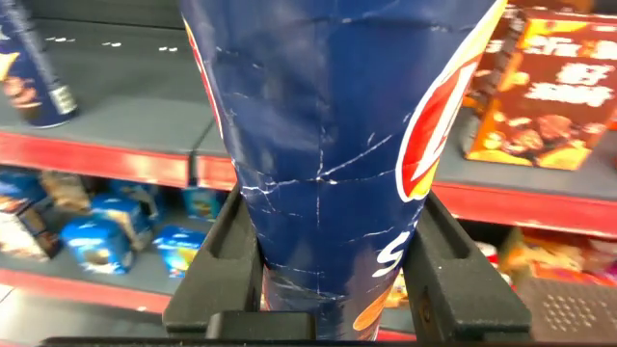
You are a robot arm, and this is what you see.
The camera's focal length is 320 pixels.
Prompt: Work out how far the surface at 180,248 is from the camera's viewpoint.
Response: Its depth is about 0.64 m.

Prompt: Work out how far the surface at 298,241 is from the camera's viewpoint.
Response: Its depth is about 0.08 m.

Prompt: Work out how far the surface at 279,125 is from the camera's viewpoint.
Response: Its depth is about 0.06 m.

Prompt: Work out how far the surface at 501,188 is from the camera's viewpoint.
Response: Its depth is about 0.37 m.

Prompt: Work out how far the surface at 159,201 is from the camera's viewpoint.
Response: Its depth is about 0.81 m.

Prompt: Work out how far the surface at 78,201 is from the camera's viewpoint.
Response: Its depth is about 0.78 m.

